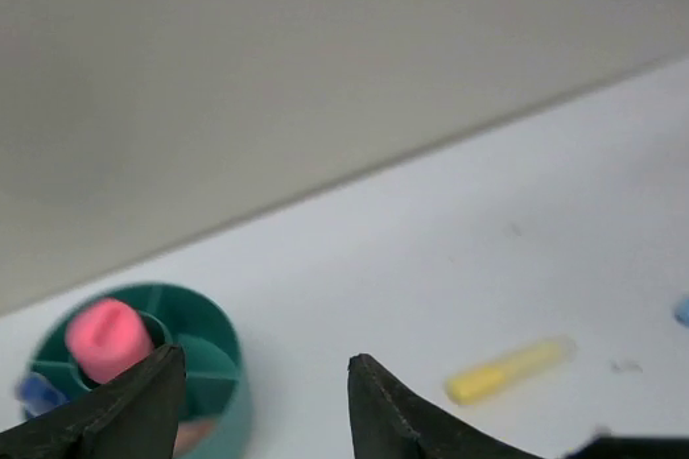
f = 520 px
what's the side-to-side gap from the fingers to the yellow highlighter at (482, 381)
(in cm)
right: 16.9
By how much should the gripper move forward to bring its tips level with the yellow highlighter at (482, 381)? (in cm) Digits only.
14.1
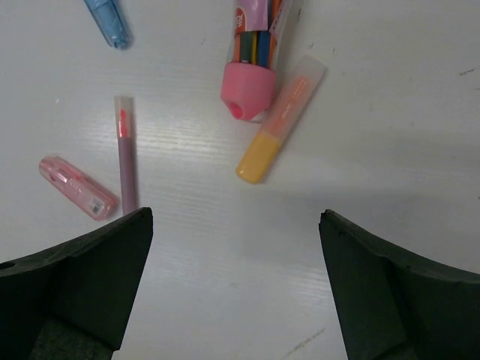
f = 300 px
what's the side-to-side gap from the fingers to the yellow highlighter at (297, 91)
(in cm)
right: 4.8
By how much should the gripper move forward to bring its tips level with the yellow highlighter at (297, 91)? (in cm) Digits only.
13.8
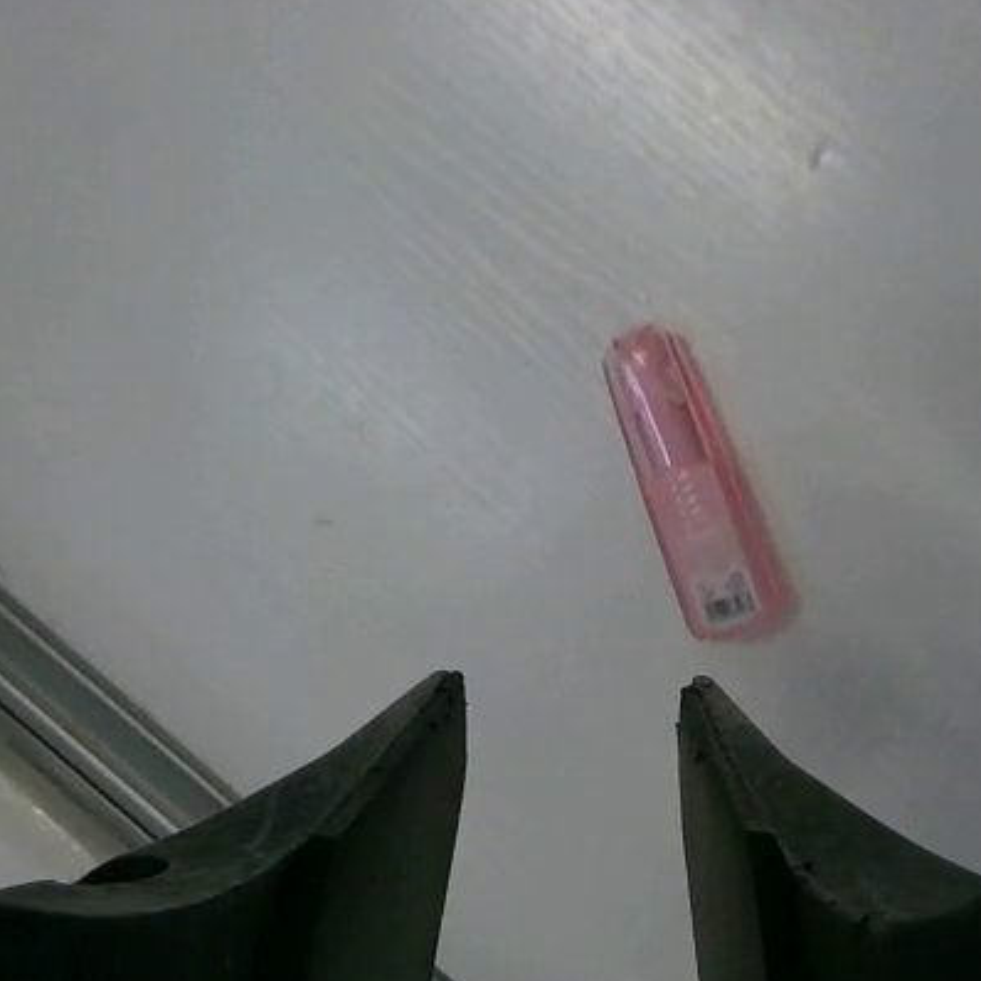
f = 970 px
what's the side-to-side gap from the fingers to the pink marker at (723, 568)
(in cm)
right: 3.6
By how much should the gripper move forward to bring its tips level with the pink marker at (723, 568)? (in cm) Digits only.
8.3
